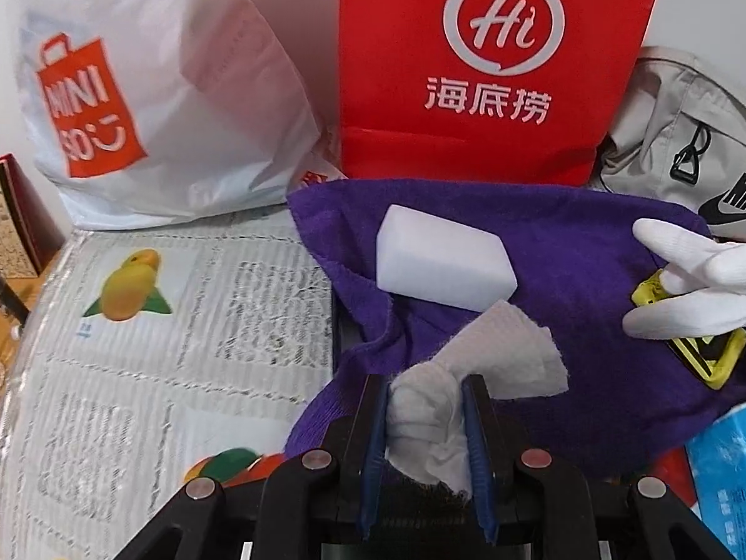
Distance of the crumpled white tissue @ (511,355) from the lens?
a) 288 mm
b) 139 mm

b

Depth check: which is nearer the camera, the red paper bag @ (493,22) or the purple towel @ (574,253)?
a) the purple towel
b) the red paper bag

b

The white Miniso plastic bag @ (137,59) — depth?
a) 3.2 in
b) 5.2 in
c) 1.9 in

b

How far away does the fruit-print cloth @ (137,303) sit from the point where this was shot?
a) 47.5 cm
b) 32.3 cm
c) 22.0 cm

c

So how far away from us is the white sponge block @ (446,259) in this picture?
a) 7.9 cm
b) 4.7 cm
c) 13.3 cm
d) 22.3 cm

d

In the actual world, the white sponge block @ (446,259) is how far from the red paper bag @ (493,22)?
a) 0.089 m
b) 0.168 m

b

